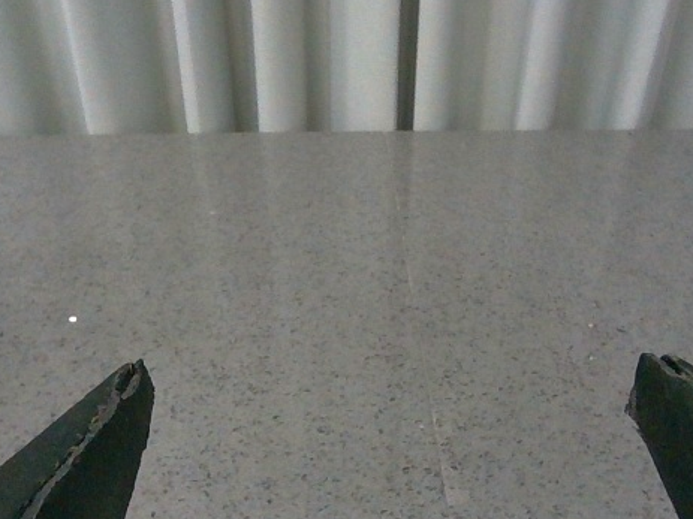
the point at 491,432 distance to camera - 30.3 centimeters.
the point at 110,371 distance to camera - 33.7 centimeters.
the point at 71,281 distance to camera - 41.4 centimeters.
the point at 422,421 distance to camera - 30.9 centimeters.
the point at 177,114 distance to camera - 71.8 centimeters.
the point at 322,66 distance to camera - 67.8 centimeters.
